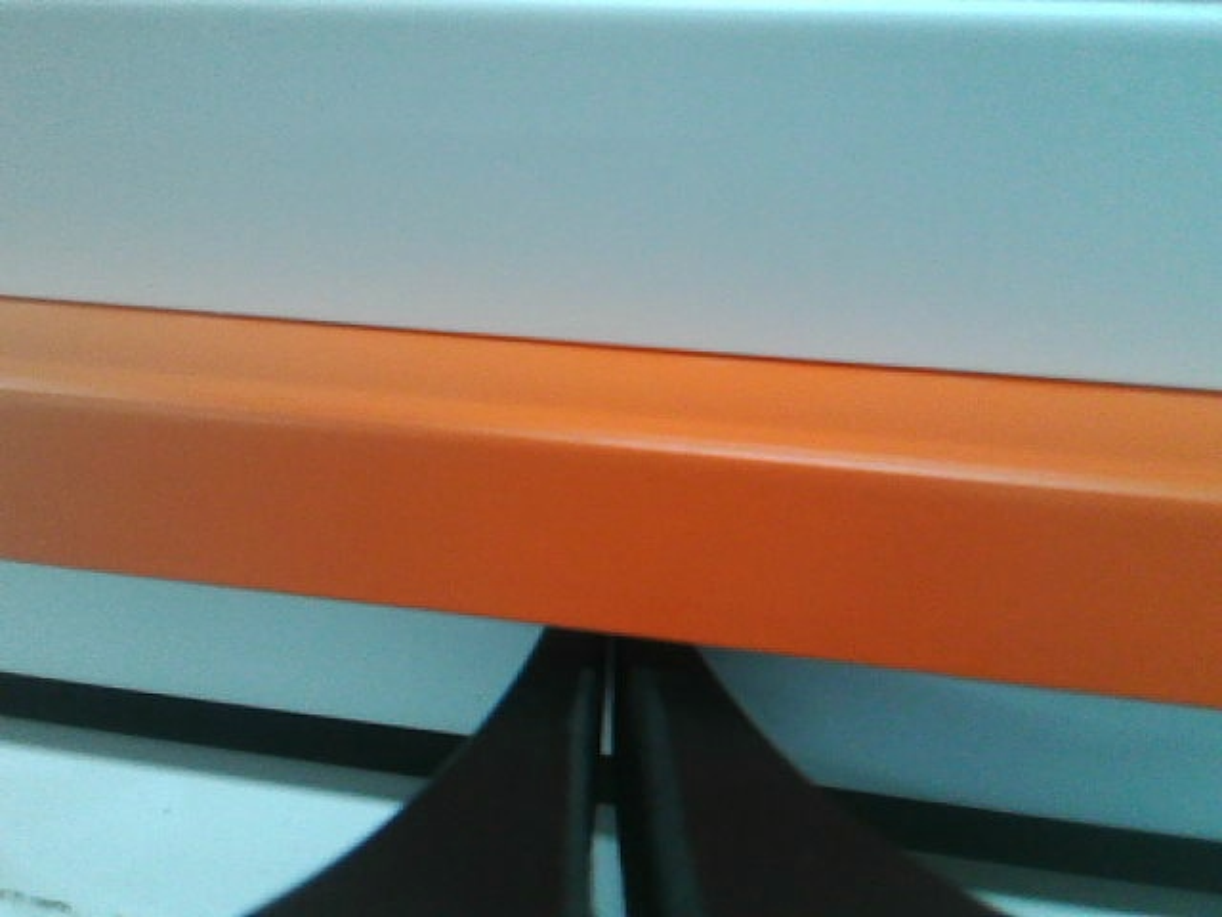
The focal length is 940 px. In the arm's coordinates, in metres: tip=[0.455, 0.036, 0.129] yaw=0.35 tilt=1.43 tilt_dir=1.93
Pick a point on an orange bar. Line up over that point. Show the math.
Orange bar: at (611, 499)
Where the gripper would land: (613, 663)
Offset right in the picture ≈ -0.001 m
Offset up in the picture ≈ -0.019 m, after correcting for the viewing angle (in raw pixels, the point is above the landing spot)
Picture right, in the arm's axes = (cos(yaw), sin(yaw)) = (cos(0.35), sin(0.35)) = (0.939, 0.343)
Picture up, in the arm's axes = (-sin(yaw), cos(yaw)) = (-0.343, 0.939)
Move = offset right · picture right + offset up · picture up = -0.001 · (0.939, 0.343) + (-0.019) · (-0.343, 0.939) = (0.006, -0.018) m
Target = tip + move = (0.455, 0.036) + (0.006, -0.018) = (0.461, 0.018) m
Length of the move = √(0.006² + (-0.018)²) = 0.019 m
Lined up before moving (within 0.02 m)? 0.019 < 0.02, so yes
